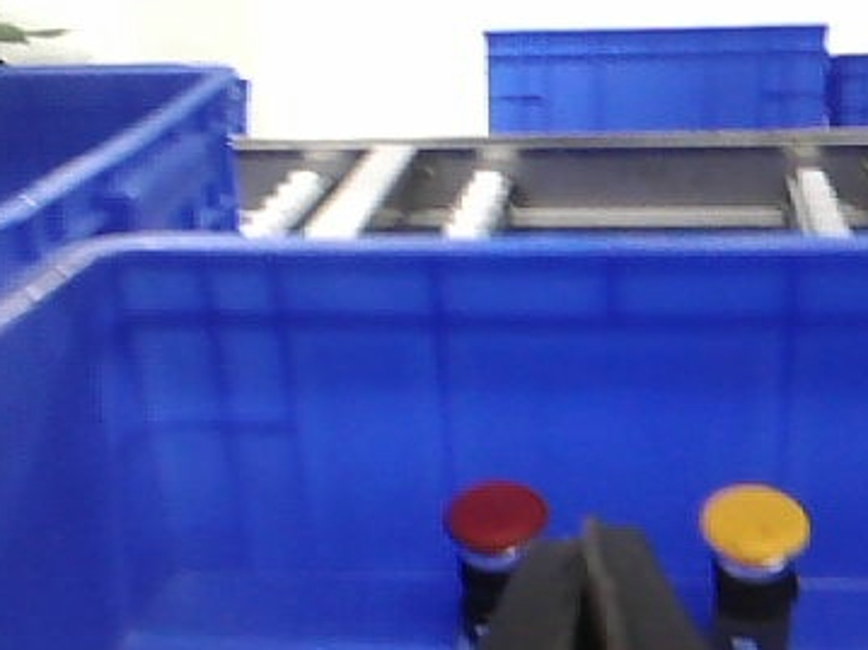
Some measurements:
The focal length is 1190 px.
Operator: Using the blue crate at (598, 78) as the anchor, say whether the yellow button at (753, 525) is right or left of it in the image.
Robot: right
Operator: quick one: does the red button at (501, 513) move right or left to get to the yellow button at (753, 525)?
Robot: right
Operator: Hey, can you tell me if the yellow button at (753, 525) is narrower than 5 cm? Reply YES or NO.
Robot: YES
